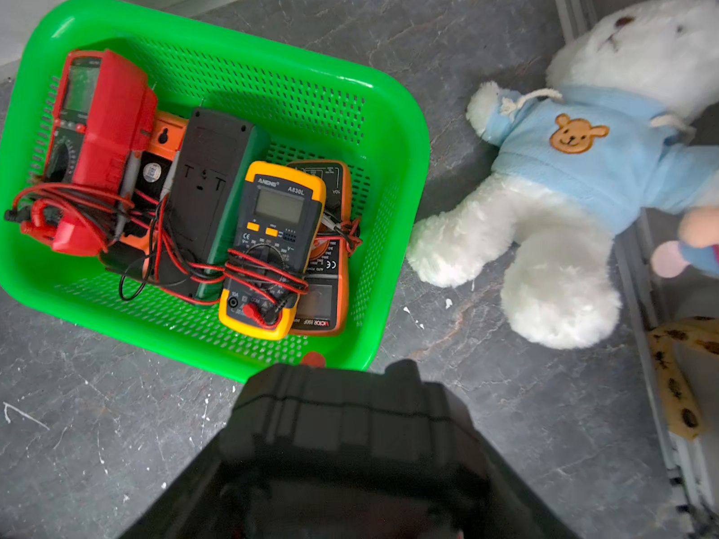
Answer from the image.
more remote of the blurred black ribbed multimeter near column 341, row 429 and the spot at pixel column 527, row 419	spot at pixel column 527, row 419
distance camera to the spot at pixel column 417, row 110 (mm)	248
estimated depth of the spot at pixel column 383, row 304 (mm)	251
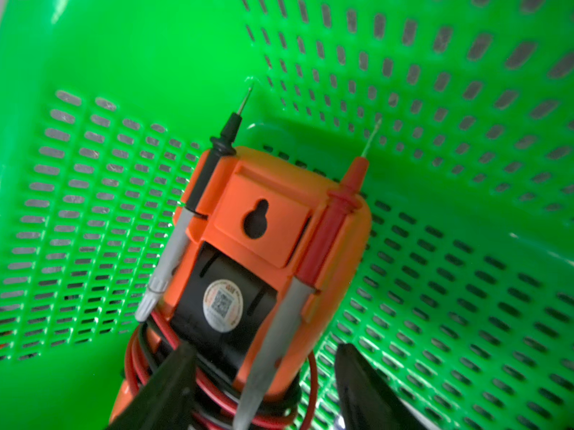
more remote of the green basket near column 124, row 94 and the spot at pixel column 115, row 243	spot at pixel column 115, row 243
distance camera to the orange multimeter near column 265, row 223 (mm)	97
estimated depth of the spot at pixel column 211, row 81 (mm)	105
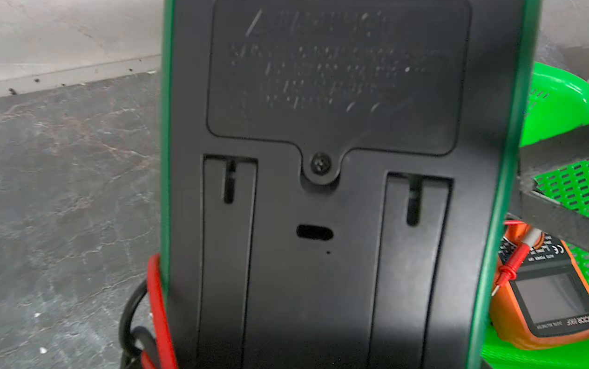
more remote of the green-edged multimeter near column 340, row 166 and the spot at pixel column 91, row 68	spot at pixel column 91, row 68
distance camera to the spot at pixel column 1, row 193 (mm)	263
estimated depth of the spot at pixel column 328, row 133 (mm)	71
